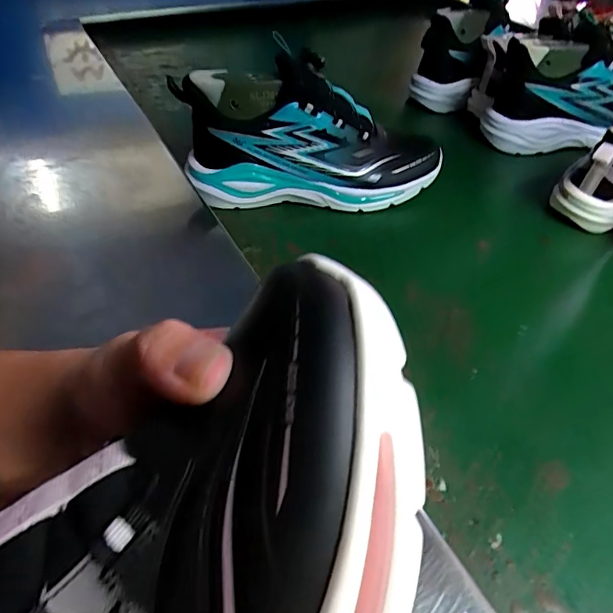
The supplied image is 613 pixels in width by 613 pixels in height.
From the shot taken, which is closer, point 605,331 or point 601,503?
point 601,503

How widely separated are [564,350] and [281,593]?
1.283 ft

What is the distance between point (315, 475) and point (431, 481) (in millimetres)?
236

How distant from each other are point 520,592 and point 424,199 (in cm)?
39.4

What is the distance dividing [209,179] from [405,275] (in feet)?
0.751

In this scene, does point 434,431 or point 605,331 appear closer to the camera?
point 434,431

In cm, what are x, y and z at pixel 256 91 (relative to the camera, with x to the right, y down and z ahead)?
(-5.0, -21.5, 48.5)

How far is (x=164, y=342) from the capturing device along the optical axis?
0.144 meters

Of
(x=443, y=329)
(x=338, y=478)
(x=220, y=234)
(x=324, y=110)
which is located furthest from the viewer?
(x=220, y=234)

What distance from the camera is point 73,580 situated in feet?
0.377

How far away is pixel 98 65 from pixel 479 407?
41.55 inches

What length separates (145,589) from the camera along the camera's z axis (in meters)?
0.115

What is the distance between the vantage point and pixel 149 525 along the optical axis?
4.69 inches

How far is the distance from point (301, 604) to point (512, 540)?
0.242 m

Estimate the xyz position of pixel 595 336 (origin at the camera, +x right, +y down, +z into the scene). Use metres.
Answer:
(0.259, 0.027, 0.435)

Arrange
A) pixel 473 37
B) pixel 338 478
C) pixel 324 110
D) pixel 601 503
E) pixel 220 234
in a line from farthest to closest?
pixel 473 37, pixel 220 234, pixel 324 110, pixel 601 503, pixel 338 478

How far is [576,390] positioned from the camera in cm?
39.7

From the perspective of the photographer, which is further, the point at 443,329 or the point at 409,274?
the point at 409,274

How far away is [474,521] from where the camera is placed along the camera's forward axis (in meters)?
0.303

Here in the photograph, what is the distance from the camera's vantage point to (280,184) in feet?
1.679

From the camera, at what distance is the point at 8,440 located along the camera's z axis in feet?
0.692

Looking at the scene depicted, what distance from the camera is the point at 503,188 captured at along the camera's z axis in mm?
620

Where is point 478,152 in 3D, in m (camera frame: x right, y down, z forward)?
(0.243, -0.217, 0.684)
